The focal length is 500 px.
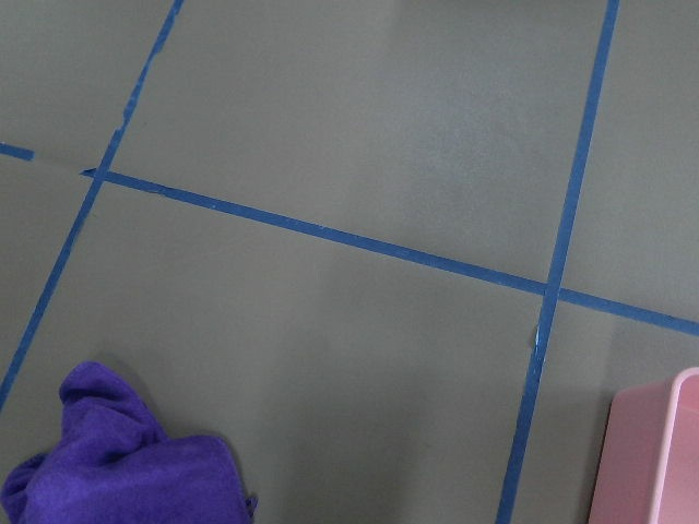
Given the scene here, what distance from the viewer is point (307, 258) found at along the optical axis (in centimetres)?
41.7

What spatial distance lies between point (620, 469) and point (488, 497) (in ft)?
0.299

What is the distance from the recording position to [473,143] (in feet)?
1.409

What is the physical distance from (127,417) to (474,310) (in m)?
0.271

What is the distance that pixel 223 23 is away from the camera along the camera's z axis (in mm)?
484

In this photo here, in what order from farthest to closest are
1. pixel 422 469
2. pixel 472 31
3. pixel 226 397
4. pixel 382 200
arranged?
pixel 472 31
pixel 382 200
pixel 226 397
pixel 422 469

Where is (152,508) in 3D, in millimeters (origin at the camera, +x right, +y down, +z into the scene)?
(-135, 168, 342)

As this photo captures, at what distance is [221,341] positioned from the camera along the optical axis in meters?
0.407

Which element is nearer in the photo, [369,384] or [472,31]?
[369,384]

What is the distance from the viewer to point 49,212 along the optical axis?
17.74 inches

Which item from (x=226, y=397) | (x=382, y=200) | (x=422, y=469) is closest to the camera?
(x=422, y=469)

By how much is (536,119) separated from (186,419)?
1.240 ft

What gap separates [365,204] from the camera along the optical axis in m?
0.425

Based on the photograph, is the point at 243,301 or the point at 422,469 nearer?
the point at 422,469

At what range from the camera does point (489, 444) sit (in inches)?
14.51

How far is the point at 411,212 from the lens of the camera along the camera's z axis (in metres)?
0.419

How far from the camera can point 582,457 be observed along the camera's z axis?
361mm

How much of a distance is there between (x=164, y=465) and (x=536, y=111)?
0.401 metres

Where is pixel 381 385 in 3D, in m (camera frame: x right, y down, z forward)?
(0.024, 0.096, 0.386)

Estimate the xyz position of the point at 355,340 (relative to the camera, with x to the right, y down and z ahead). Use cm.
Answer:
(0.4, 6.3, 39.7)

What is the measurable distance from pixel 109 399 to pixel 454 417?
262mm

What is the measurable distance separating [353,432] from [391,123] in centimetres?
25.9

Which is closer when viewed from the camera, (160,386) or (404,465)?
(404,465)
